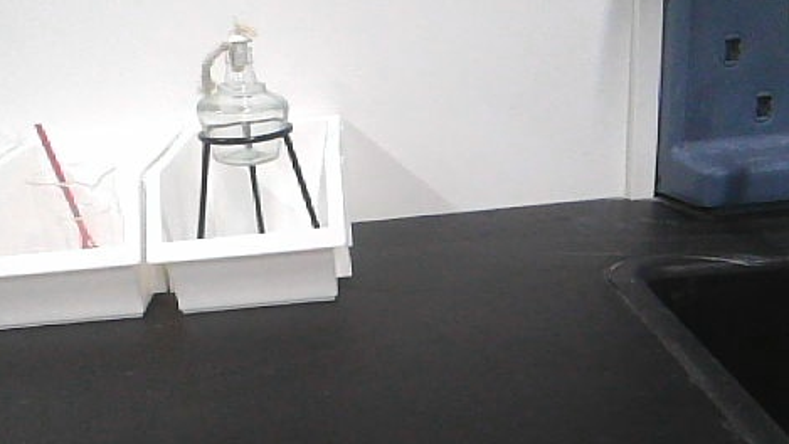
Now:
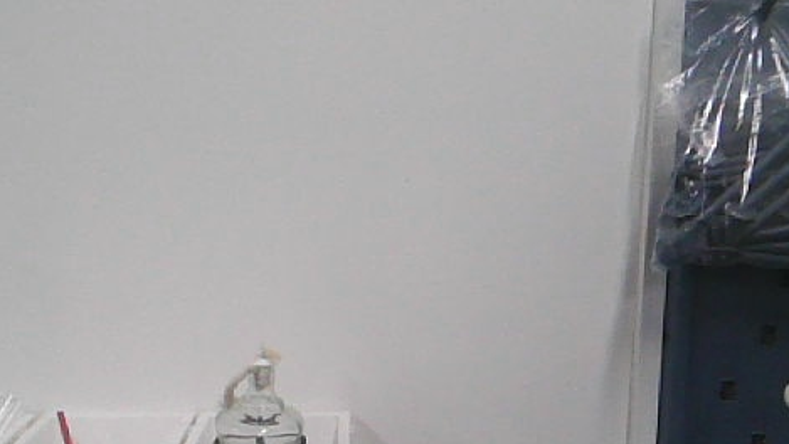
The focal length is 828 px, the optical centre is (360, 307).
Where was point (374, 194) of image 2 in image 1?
out of view
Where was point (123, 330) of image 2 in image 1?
[92, 42]
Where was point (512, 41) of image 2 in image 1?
out of view
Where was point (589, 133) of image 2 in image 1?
out of view
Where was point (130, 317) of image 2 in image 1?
[96, 26]
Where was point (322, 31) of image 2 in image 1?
out of view
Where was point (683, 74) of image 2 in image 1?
out of view
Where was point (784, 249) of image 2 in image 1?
out of view
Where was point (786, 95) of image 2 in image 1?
out of view
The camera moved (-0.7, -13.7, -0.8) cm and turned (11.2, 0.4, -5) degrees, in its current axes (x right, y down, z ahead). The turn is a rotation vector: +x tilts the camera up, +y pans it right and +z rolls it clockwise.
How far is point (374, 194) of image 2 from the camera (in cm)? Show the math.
Same point in image 1: out of view, so can't triangulate
Depth ≈ 80.4 cm
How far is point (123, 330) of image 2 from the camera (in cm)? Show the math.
Same point in image 1: (92, 42)
Lens distortion: small
Corrected for the turn = (92, 42) rotated by (-11.2, -0.4, 5) degrees = (114, 190)
Shift in y = 190 - 330 = -140 px
Pixels from centre = 190 - 307 = -117 px
Depth = (focal length × move down - pixels from centre × move ahead) / shift = (828 × (-13.7) - (-117) × (-0.8)) / (-140) = (-11343.6 - 93.6) / (-140) = -11437.2 / (-140) = 81.7 cm
